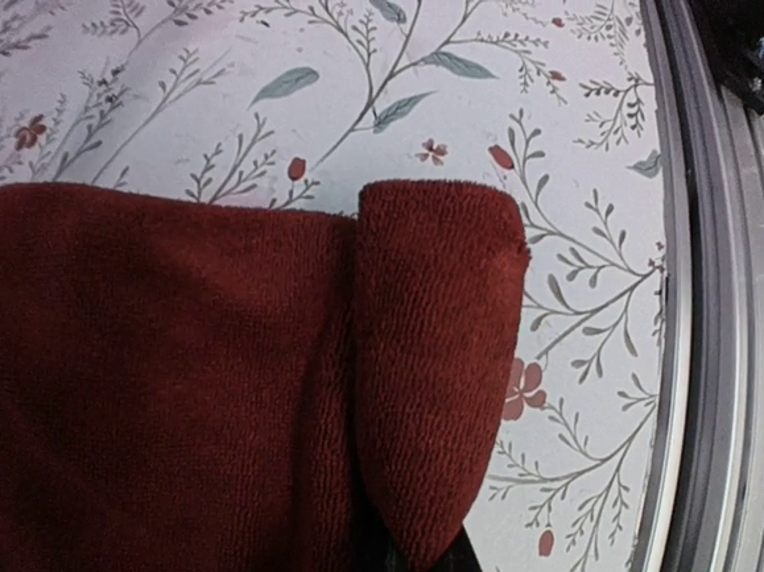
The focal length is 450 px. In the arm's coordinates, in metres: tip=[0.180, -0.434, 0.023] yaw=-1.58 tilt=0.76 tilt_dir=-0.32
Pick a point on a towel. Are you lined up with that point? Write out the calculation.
Towel: pixel (239, 385)
Spot straight below the gripper: (419, 537)
Gap right in the image ≈ -0.041 m
Gap up in the image ≈ 0.035 m
Image right, in the arm's axes = (cos(yaw), sin(yaw)) = (cos(-1.58), sin(-1.58)) = (-0.009, -1.000)
Image up, in the arm's axes = (-sin(yaw), cos(yaw)) = (1.000, -0.009)
Move = gap right * image right + gap up * image up = -0.041 * (-0.009, -1.000) + 0.035 * (1.000, -0.009) = (0.035, 0.041) m
Target = tip + move = (0.180, -0.434) + (0.035, 0.041) = (0.215, -0.393) m
Distance to move = sqrt(0.035^2 + 0.041^2) = 0.054 m
Lined up (within 0.02 m)? 0.054 >= 0.02, so no
